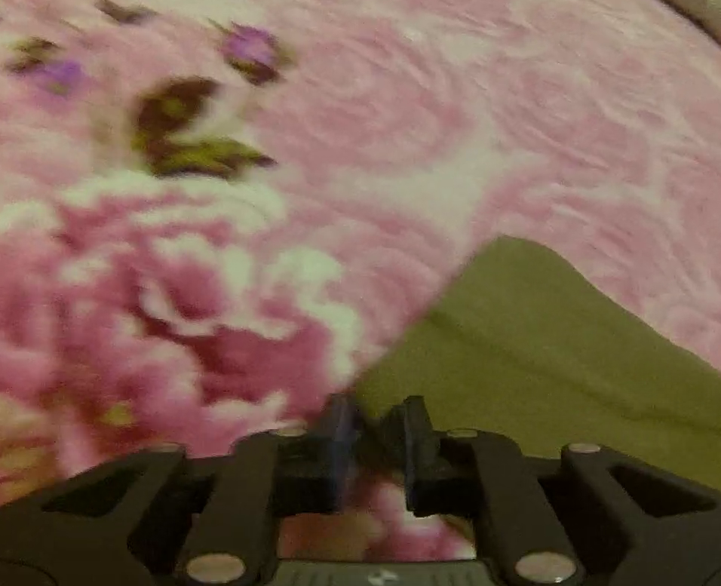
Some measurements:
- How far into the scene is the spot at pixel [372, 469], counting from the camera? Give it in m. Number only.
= 0.166
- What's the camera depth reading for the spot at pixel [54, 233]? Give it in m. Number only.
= 0.173
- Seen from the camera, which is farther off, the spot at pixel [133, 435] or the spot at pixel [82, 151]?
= spot at pixel [82, 151]
